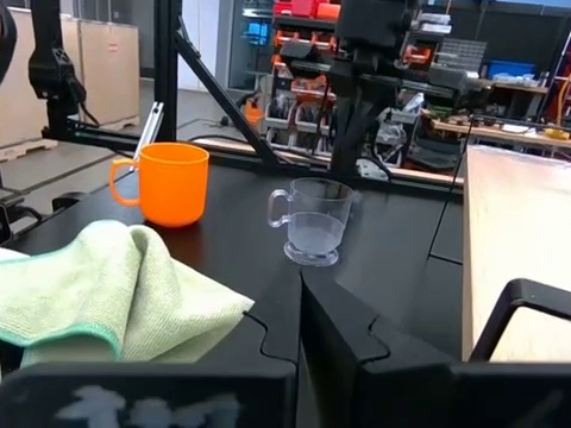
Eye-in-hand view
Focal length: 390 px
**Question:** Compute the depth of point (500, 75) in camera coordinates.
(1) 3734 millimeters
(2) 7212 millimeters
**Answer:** 1

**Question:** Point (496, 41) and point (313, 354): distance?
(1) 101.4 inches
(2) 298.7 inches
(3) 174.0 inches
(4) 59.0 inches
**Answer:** 3

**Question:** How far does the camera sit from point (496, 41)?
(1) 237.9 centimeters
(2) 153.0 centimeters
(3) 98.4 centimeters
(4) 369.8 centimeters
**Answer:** 4

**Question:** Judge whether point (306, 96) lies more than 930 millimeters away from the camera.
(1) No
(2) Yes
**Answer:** 2

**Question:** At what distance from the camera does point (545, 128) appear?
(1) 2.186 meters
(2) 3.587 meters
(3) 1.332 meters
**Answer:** 1

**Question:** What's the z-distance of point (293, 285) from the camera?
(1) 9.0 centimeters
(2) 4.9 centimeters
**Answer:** 1

